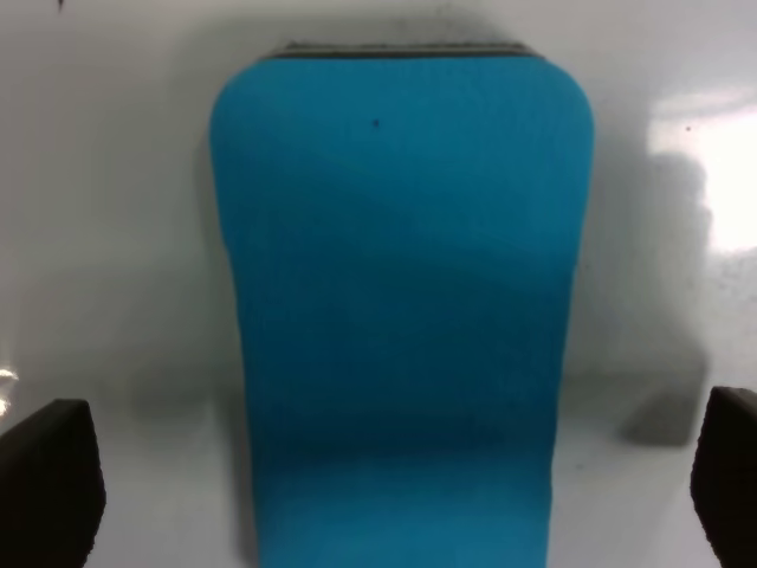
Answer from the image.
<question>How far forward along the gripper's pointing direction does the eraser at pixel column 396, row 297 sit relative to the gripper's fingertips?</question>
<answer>7 millimetres</answer>
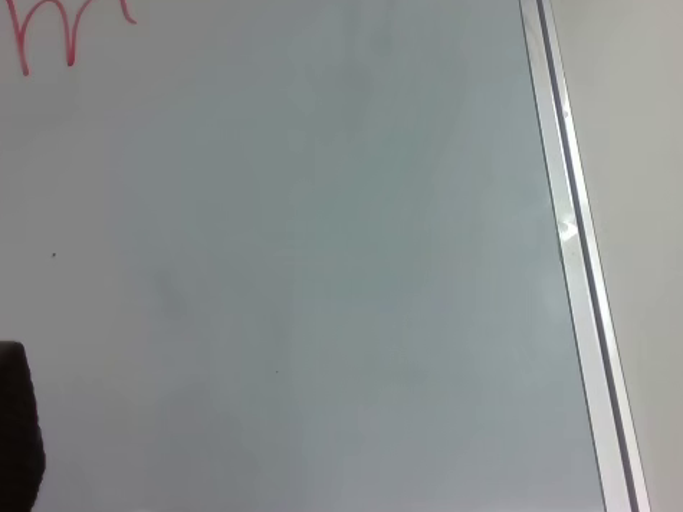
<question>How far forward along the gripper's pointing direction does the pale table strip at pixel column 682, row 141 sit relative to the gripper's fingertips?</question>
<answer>371 millimetres</answer>
